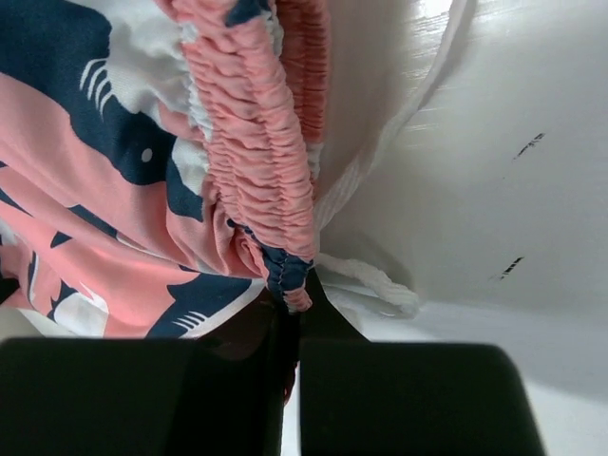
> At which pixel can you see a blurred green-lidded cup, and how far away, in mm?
The camera can't see the blurred green-lidded cup from here.
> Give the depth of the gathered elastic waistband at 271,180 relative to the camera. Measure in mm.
About 96 mm.
